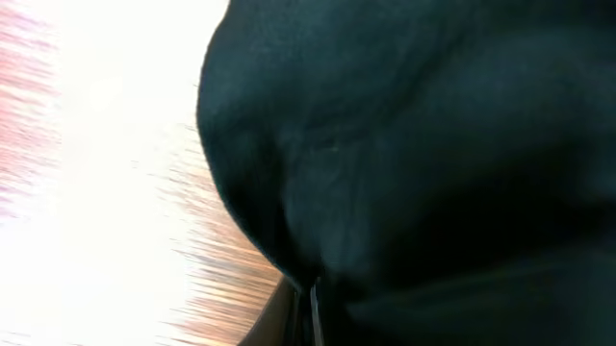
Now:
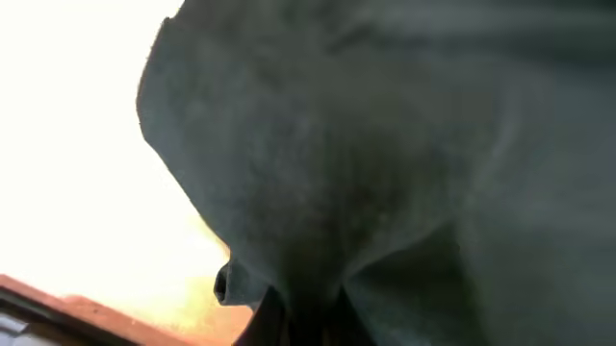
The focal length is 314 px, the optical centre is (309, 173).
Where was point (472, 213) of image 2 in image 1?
out of view
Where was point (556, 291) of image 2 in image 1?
out of view
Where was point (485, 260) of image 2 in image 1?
out of view
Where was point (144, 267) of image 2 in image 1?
out of view
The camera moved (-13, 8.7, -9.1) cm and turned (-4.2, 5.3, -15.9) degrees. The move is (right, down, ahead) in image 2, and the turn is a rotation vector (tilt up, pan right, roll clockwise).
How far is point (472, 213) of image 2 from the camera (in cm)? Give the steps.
Match in image 1: out of view, so can't triangulate
Estimated depth ≈ 21.0 cm
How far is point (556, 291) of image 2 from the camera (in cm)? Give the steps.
Match in image 1: out of view, so can't triangulate
Estimated depth ≈ 21.4 cm
